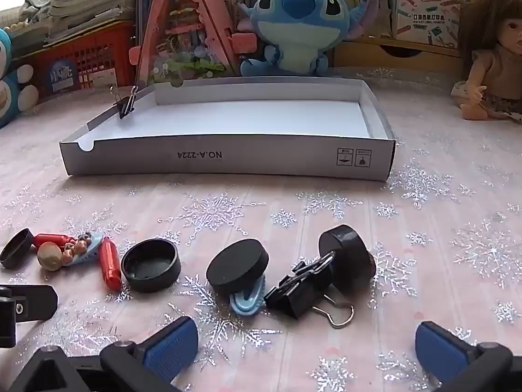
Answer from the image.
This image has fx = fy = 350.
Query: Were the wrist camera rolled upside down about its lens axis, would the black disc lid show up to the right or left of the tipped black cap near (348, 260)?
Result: right
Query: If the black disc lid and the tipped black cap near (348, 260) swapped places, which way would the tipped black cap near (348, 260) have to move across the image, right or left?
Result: left
